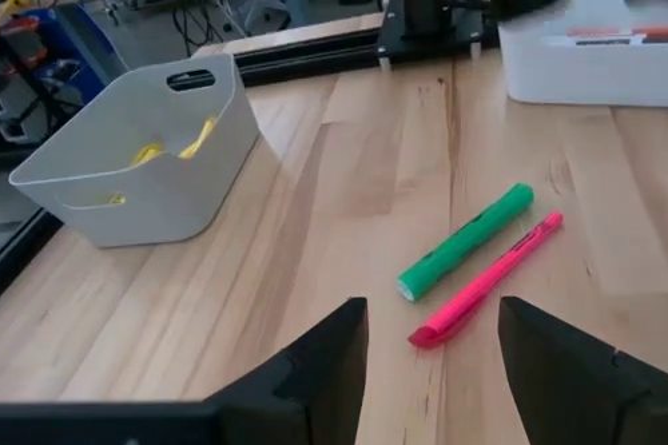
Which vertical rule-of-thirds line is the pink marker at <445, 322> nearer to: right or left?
right

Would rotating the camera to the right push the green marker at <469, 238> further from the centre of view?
no

